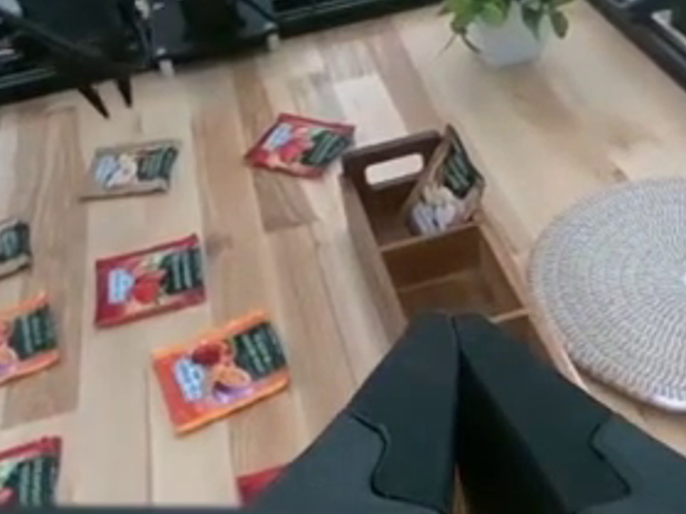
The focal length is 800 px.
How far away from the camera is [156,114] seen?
28.48 inches

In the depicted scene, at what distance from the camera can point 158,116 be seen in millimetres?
719

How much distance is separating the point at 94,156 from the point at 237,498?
1.213 ft

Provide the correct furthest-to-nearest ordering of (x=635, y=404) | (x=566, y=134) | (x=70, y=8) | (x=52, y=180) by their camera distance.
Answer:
(x=52, y=180)
(x=566, y=134)
(x=70, y=8)
(x=635, y=404)

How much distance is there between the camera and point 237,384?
479 mm

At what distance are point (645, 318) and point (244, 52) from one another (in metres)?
0.484

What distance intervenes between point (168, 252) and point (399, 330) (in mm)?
209

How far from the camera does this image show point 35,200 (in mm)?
652

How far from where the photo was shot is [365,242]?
48.7 centimetres

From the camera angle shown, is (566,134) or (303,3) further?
(303,3)

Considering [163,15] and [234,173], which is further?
[163,15]

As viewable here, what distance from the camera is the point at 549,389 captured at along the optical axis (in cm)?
8.1

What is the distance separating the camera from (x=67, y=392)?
498mm

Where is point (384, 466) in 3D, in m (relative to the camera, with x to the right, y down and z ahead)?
(0.003, 0.017, 0.066)

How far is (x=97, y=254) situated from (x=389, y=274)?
227mm

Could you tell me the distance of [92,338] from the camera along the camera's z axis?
52.8 centimetres

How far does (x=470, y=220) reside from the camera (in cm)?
49.1

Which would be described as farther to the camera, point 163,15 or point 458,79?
point 163,15

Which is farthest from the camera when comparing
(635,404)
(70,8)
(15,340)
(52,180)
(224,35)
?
(224,35)

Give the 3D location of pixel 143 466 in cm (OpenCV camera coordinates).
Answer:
(-10.9, 11.4, 45.0)

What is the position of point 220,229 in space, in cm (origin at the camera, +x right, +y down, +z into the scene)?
(-9.0, -2.1, 58.9)

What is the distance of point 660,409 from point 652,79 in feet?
1.095

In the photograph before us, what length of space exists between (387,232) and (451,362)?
44.5 centimetres
